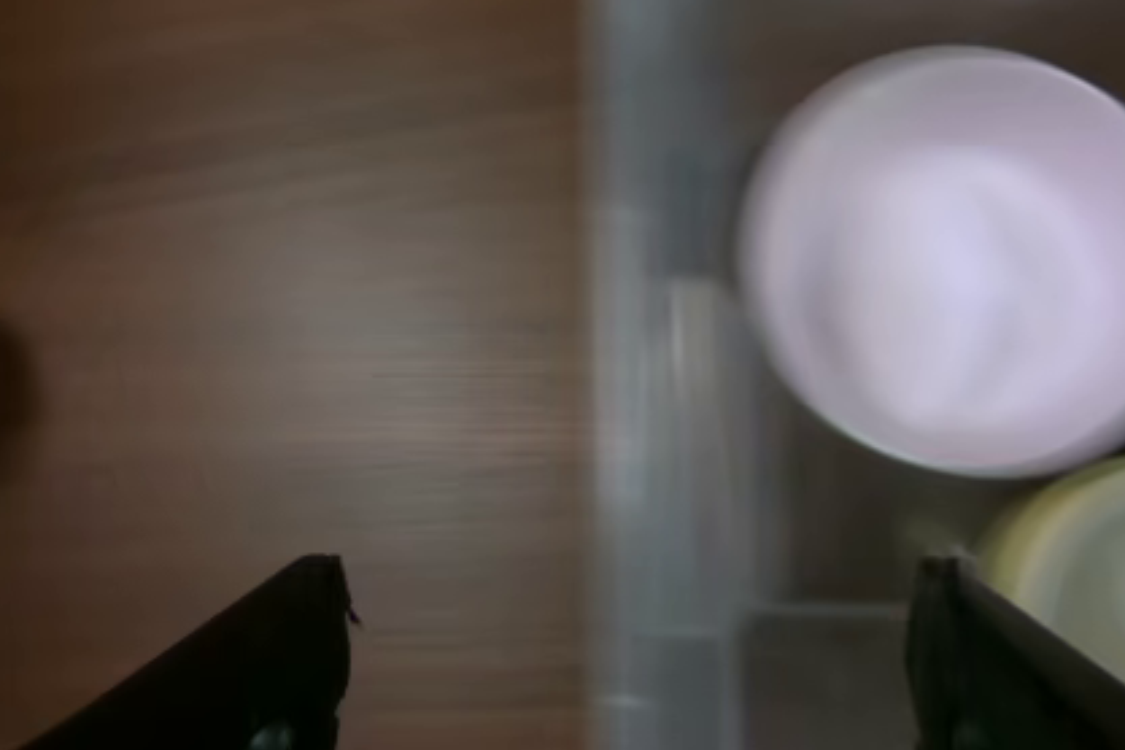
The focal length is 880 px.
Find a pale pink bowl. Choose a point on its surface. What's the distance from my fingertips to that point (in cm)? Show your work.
Where the fingertips would meet: at (623, 597), depth ≈ 9.5 cm
Pale pink bowl: at (975, 244), depth ≈ 28.3 cm
Forward = object depth - fingertip depth = 28.3 - 9.5 = 18.8 cm
Right of the fingertips ≈ 11.2 cm
Down from the fingertips ≈ -4.8 cm
Distance = sqrt(forward^2 + right^2 + down^2) = sqrt(18.8^2 + 11.2^2 + (-4.8)^2) = 22.4 cm
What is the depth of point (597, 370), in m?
0.326
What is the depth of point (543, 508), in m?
0.321
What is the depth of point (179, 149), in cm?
38.1
